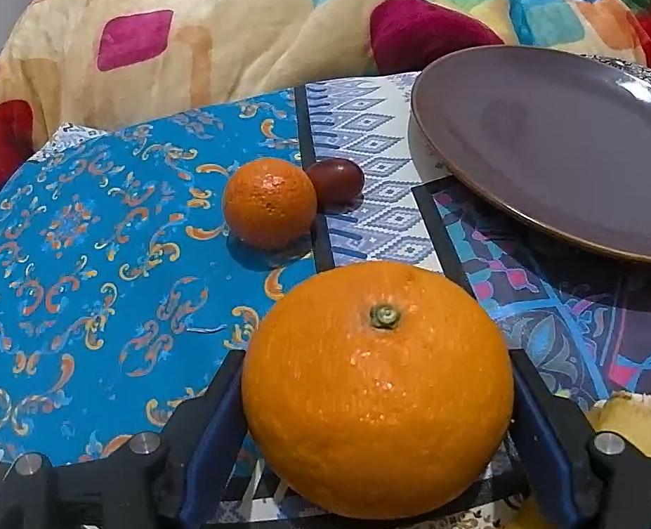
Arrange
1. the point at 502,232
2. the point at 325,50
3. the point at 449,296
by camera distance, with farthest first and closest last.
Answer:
the point at 325,50, the point at 502,232, the point at 449,296

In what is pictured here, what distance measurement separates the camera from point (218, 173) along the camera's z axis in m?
0.204

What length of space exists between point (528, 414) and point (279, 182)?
0.118 metres

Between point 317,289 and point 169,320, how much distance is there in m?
0.078

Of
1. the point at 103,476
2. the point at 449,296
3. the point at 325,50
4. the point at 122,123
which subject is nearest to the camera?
the point at 103,476

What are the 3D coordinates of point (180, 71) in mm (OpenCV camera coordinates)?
(-152, -191, 388)

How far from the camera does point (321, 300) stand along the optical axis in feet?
0.316

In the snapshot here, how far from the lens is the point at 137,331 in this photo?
0.151 m

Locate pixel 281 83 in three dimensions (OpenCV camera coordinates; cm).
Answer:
(-4.5, -16.9, 38.0)

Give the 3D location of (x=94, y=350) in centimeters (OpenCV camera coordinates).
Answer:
(-9.0, 3.3, 14.7)

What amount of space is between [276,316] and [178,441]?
37mm

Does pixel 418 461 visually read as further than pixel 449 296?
No

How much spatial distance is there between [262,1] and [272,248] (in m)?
0.381

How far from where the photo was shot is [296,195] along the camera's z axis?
162 millimetres

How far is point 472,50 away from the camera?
23.8cm

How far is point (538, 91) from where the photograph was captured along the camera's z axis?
23.0cm

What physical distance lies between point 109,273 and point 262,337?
108 millimetres

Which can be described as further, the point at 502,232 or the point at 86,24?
the point at 86,24

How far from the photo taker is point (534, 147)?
19.5 centimetres

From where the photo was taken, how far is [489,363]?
0.283 ft

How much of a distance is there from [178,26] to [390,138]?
0.337m

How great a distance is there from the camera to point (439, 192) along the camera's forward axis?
181 millimetres

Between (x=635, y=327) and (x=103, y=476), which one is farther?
(x=635, y=327)
